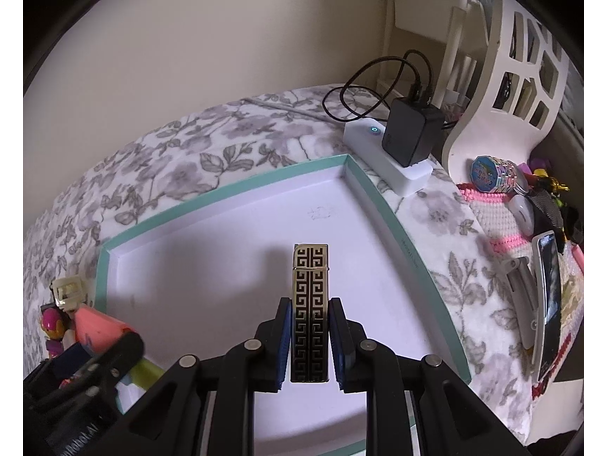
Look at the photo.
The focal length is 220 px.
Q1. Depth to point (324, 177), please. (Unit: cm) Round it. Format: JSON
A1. {"result_cm": 21}

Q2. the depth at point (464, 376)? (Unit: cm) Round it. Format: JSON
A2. {"result_cm": 11}

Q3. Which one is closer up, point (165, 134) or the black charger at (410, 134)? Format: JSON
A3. {"result": "black charger at (410, 134)"}

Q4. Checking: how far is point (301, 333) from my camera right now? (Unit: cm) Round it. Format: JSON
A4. {"result_cm": 11}

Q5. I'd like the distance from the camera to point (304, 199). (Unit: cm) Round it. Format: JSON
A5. {"result_cm": 21}

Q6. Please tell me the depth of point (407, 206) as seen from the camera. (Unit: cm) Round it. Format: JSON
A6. {"result_cm": 20}

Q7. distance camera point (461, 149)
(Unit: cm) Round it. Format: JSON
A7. {"result_cm": 22}

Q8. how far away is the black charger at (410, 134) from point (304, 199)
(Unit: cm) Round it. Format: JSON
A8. {"result_cm": 12}

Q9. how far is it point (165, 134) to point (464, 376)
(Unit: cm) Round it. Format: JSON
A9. {"result_cm": 53}

